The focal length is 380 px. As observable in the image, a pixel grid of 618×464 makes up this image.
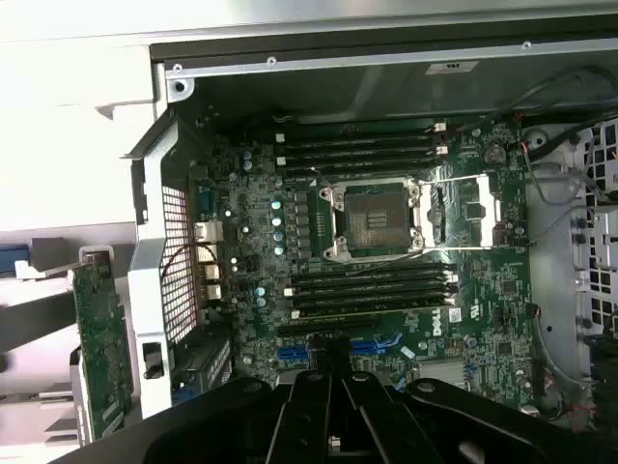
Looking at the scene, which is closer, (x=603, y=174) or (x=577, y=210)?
(x=603, y=174)

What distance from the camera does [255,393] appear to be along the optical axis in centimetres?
9.8

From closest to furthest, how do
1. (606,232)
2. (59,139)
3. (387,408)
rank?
(387,408)
(606,232)
(59,139)

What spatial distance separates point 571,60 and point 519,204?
149mm

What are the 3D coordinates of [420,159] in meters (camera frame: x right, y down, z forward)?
(0.103, -0.071, 0.349)

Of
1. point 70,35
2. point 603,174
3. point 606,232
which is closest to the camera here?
point 70,35

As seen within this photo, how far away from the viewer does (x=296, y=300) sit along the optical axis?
1.134 ft

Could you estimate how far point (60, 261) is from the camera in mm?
356

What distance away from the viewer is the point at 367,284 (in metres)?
0.35

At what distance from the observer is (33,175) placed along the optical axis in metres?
0.37

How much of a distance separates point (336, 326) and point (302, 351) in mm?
39

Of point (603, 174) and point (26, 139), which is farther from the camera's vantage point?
point (26, 139)

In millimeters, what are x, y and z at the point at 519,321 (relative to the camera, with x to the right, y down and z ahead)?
(201, 80, 358)

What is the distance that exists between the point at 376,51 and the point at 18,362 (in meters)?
0.42

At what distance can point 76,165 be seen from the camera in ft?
1.21

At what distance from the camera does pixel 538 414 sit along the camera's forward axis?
0.35 metres

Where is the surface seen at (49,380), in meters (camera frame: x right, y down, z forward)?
(-0.251, 0.140, 0.365)

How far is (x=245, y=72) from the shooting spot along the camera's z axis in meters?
0.20

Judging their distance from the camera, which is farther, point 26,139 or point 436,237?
point 26,139

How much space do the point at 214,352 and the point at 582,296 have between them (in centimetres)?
35.4

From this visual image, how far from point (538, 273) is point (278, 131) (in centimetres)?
28.8

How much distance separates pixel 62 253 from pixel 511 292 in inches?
16.87

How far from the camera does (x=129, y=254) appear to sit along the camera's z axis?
35.5 centimetres
